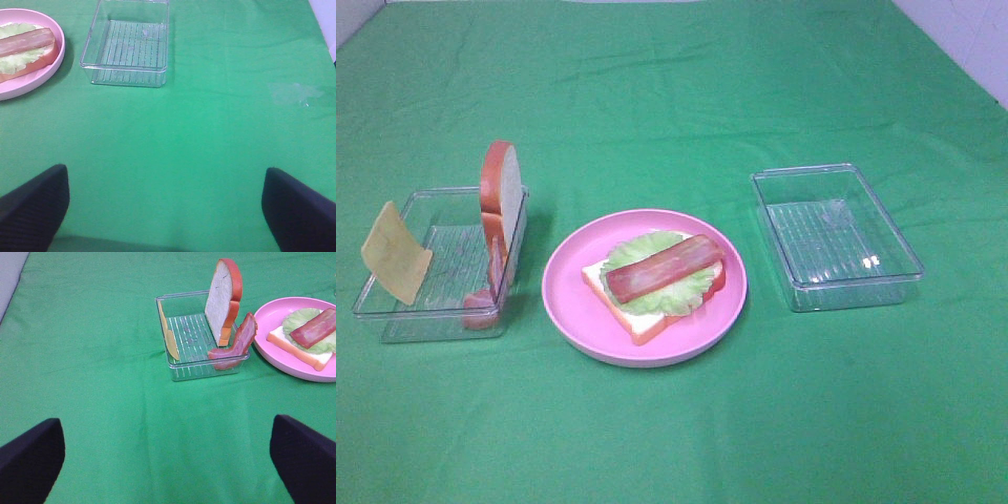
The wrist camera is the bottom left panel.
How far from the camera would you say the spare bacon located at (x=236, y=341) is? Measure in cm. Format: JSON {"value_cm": 48.2}
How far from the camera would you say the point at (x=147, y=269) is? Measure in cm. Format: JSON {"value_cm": 69.4}
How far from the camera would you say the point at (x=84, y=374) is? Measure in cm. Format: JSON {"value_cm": 49.9}
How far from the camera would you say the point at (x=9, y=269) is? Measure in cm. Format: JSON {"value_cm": 65.6}
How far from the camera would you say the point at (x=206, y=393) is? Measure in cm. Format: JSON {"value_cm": 46.9}
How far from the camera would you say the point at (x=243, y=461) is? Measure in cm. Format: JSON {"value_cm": 39.9}
